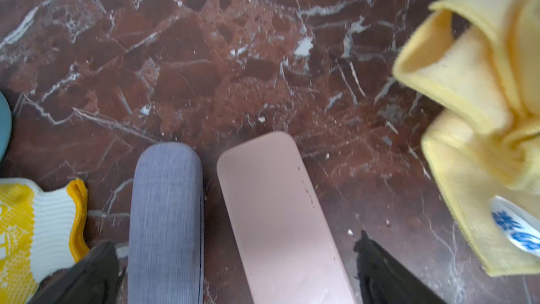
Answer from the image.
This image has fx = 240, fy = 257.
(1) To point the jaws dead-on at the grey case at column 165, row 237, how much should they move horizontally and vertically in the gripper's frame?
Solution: left: 5.5 cm / down: 7.2 cm
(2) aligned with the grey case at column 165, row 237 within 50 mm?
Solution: nope
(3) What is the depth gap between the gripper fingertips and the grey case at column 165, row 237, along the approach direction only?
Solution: 6.3 cm
